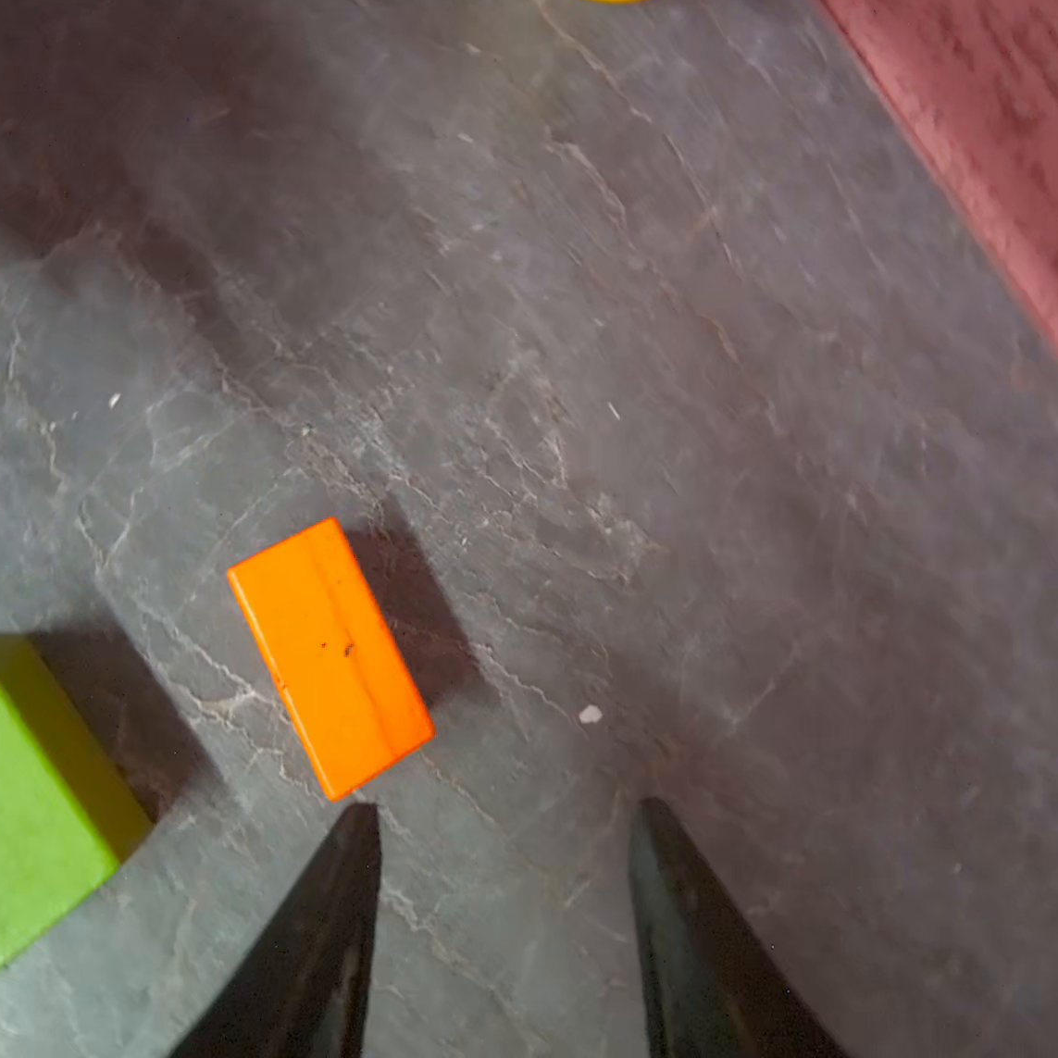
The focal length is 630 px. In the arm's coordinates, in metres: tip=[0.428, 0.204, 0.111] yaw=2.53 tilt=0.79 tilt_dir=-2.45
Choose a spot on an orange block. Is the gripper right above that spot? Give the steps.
Orange block: at (332, 660)
Where the gripper would land: (417, 770)
Offset right in the image ≈ -0.027 m
Offset up in the image ≈ 0.028 m
Image right, in the arm's axes = (cos(yaw), sin(yaw)) = (cos(2.53), sin(2.53)) = (-0.819, 0.574)
Image up, in the arm's axes = (-sin(yaw), cos(yaw)) = (-0.574, -0.819)
Move = offset right · image right + offset up · image up = -0.027 · (-0.819, 0.574) + 0.028 · (-0.574, -0.819) = (0.006, -0.038) m
Goal = tip + move = (0.428, 0.204) + (0.006, -0.038) = (0.434, 0.166) m
Length of the move = √(0.006² + (-0.038)²) = 0.038 m
Lined up (within 0.02 m)? 0.038 ≥ 0.02, so no
